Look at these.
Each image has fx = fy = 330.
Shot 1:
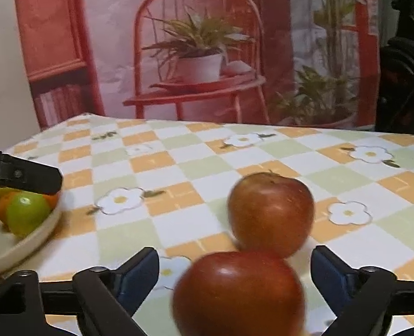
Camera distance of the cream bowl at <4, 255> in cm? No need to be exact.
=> 24 cm
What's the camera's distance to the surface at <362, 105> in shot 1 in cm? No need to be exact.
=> 121 cm
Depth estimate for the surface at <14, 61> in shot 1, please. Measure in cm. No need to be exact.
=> 108 cm
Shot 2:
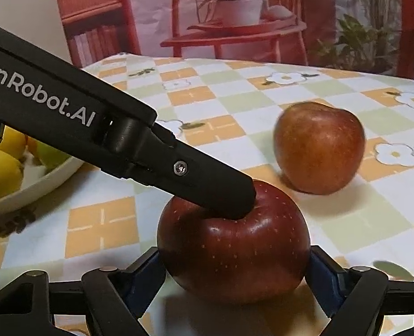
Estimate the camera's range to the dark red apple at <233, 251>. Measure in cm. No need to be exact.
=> 11 cm
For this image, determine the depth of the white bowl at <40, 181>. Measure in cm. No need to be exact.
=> 25 cm
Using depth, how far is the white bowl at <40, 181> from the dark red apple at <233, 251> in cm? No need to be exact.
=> 20 cm
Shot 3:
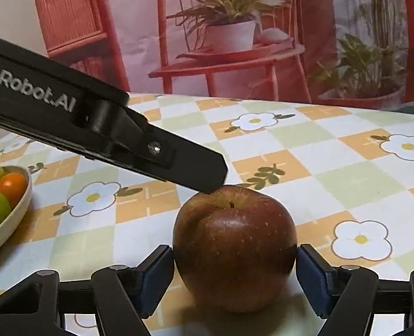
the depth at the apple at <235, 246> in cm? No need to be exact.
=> 12 cm
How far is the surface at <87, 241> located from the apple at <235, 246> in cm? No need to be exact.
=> 17 cm
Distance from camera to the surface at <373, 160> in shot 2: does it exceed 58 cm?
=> No
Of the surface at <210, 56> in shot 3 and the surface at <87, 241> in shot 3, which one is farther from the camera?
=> The surface at <210, 56> in shot 3
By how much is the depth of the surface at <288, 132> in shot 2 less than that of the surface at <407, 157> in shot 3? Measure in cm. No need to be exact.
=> 5 cm
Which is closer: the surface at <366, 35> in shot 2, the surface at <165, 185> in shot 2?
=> The surface at <165, 185> in shot 2
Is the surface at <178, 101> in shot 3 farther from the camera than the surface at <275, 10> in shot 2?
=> No
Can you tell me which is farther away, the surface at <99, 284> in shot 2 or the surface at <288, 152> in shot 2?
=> The surface at <288, 152> in shot 2
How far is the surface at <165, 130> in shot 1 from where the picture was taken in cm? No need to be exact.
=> 56 cm
